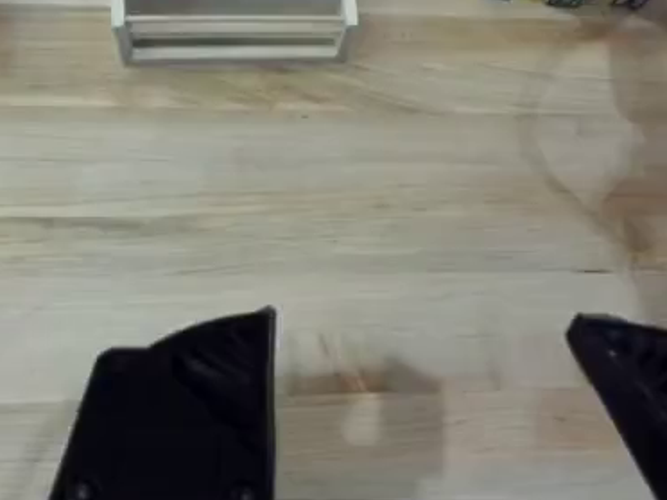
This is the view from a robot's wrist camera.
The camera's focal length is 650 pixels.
### Could you tell me how far apart the spot at (547, 51) and the spot at (181, 45) really are, in centimeters?
Around 31.7cm, point to point.

### Judging from the image, how far is the spot at (244, 189) from the spot at (565, 300), in centimeters?
Best guess: 26.8cm.

### the depth at the spot at (644, 144), in centimeters?
Its depth is about 58.6cm.

### Give me the range from the camera to the spot at (244, 189). Report lengths in centimeters.
Depth: 51.2cm.

### quick q: the spot at (565, 300) under 20cm from the cam? (yes/no)
no

